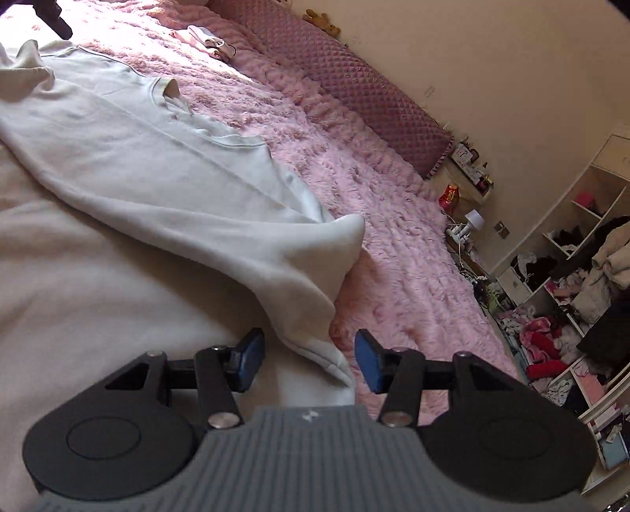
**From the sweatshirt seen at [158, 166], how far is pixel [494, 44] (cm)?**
That's roughly 261.3 cm.

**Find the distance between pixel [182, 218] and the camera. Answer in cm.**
Roughly 14.3 cm.

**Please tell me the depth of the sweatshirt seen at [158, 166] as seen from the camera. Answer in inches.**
It's roughly 7.9 in from the lens.

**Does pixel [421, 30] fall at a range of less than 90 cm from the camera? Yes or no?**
no

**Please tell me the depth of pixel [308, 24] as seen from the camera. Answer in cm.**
Roughly 155.5 cm from the viewpoint.

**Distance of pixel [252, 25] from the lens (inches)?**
About 58.9 in.

